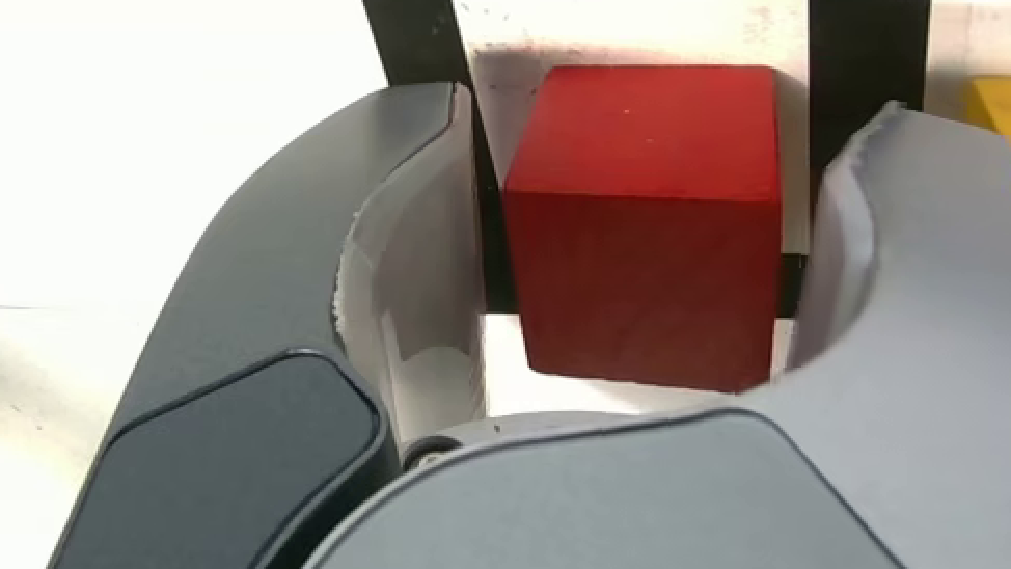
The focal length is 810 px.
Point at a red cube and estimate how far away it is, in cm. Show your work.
Pixel: (646, 219)
Edge pixels: (507, 227), (781, 227)
Span in the image = 781 - 507 = 274 px
Real span ≈ 3.8 cm
Depth = focal length * real span / span in the image = 810 * 3.8 / 274 = 11.2 cm
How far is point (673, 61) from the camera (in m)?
0.145
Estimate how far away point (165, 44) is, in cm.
17.4
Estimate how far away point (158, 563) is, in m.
0.060
